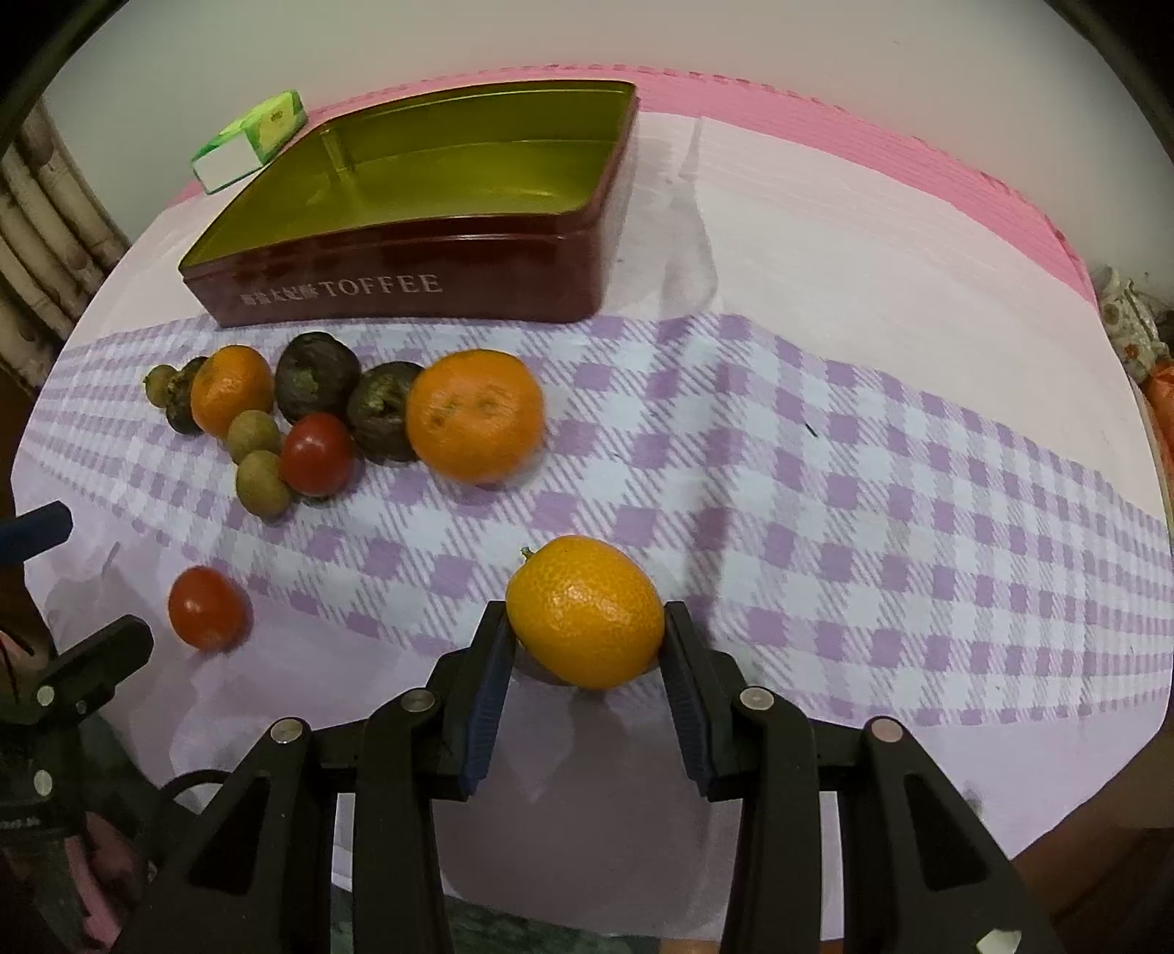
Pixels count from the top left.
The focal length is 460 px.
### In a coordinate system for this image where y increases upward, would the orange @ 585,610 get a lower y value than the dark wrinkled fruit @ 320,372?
yes

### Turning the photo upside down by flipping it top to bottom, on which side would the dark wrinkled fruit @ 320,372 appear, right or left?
left

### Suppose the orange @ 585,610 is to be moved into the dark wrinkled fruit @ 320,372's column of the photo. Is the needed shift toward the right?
no

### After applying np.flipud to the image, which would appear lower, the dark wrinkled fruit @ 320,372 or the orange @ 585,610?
the dark wrinkled fruit

